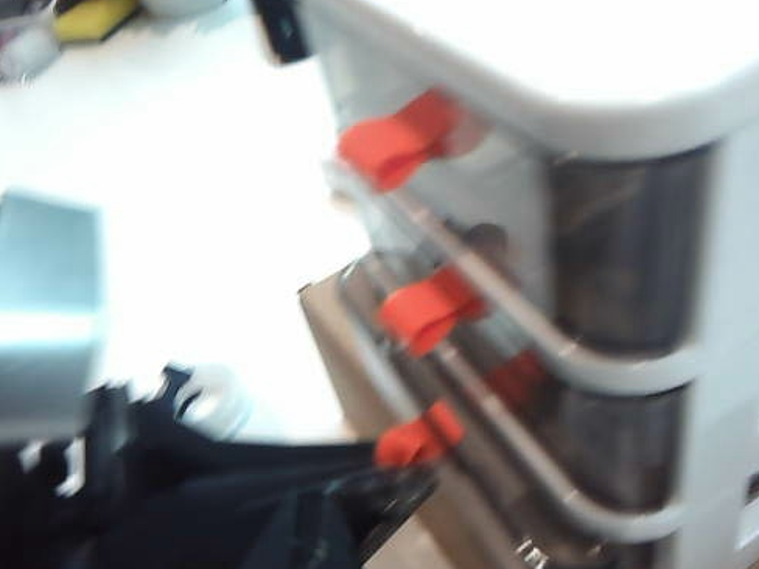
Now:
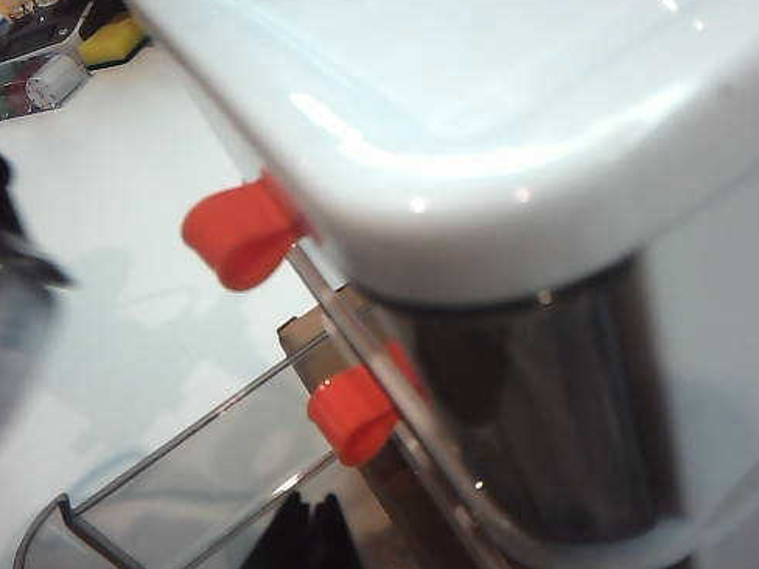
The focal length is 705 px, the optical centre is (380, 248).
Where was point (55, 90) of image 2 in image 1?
[28, 61]
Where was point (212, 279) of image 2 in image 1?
[201, 248]
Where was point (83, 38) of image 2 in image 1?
[57, 13]
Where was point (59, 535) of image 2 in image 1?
hidden
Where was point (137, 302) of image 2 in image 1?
[124, 265]
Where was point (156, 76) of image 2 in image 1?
[134, 58]
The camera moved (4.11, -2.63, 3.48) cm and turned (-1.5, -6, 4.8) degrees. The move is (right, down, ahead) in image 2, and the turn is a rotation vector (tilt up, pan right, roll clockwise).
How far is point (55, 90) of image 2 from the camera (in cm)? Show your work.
Match in image 1: (28, 61)
Lens distortion: small
With the camera's turn undone = (28, 61) rotated by (1.5, 6, -4.8) degrees = (100, 76)
Shift in x = 100 - 55 = 45 px
Pixels from centre = 100 - 380 = -280 px
Depth = (focal length × move right - pixels from centre × move ahead) / shift = (705 × 4.11 - (-280) × 3.48) / 45 = (2897.55 - (-974.4)) / 45 = 3871.95 / 45 = 86.0 cm
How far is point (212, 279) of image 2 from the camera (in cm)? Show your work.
Match in image 1: (201, 248)
Lens distortion: small
With the camera's turn undone = (201, 248) rotated by (1.5, 6, -4.8) degrees = (278, 241)
Shift in x = 278 - 212 = 66 px
Pixels from centre = 278 - 380 = -102 px
Depth = (focal length × move right - pixels from centre × move ahead) / shift = (705 × 4.11 - (-102) × 3.48) / 66 = (2897.55 - (-354.96)) / 66 = 3252.51 / 66 = 49.3 cm
